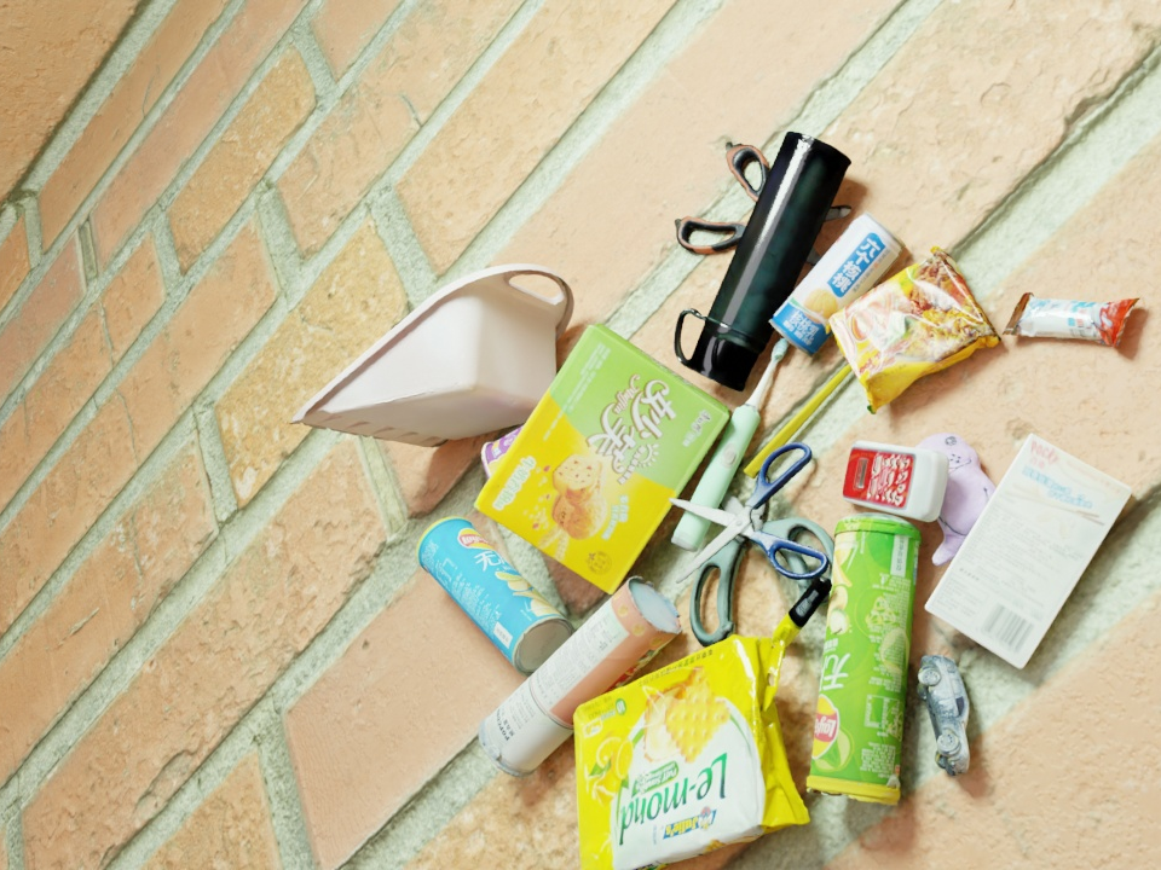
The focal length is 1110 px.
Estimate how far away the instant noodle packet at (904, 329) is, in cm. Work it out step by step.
Opposite edges: (847, 362), (972, 292)
Physical span parallel to the image plane ~ 12.3 cm
Span in pixels = sqrt((972 - 847)**2 + (362 - 292)**2) = 143 px
Distance = focal length * physical span / span in pixels = 1110 * 12.3 / 143 = 95.5 cm
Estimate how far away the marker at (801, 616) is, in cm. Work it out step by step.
Opposite edges: (828, 578), (777, 643)
Physical span parallel to the image plane ~ 6.7 cm
Span in pixels = sqrt((828 - 777)**2 + (643 - 578)**2) = 83 px
Distance = focal length * physical span / span in pixels = 1110 * 6.7 / 83 = 89.6 cm
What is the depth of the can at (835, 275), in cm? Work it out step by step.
Opposite edges: (885, 227), (788, 340)
Physical span parallel to the image plane ~ 13.6 cm
Span in pixels = sqrt((885 - 788)**2 + (340 - 227)**2) = 149 px
Distance = focal length * physical span / span in pixels = 1110 * 13.6 / 149 = 101.3 cm
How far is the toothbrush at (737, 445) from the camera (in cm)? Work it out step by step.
Opposite edges: (784, 339), (683, 549)
Physical span parallel to the image plane ~ 21.9 cm
Span in pixels = sqrt((784 - 683)**2 + (549 - 339)**2) = 233 px
Distance = focal length * physical span / span in pixels = 1110 * 21.9 / 233 = 104.3 cm
